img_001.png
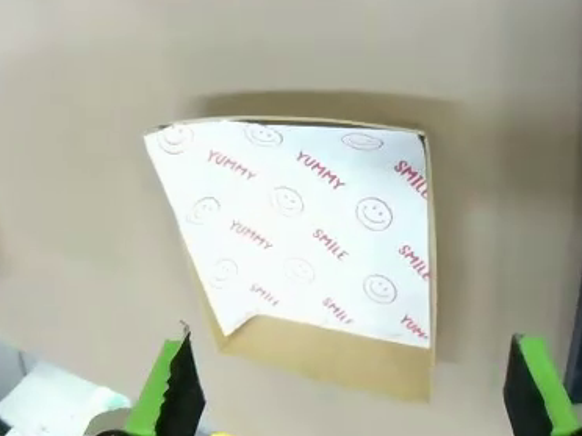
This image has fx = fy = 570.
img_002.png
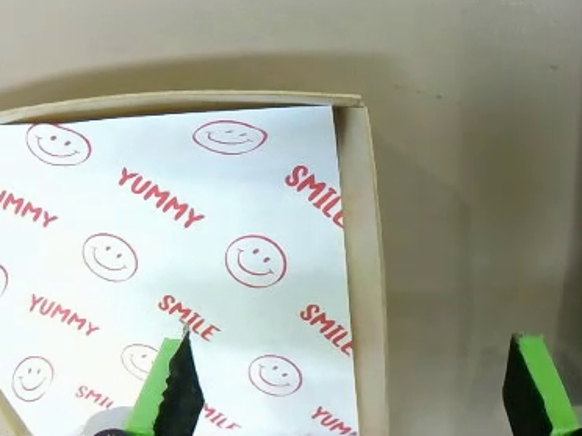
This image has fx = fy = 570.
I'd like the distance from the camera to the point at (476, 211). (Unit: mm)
144 millimetres.

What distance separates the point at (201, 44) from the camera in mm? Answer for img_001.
261 millimetres.

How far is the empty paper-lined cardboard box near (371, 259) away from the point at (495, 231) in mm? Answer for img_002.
35 millimetres.

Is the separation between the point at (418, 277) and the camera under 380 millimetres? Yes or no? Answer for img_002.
Yes.

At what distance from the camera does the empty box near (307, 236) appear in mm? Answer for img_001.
284 millimetres.

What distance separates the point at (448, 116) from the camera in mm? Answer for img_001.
222 millimetres.

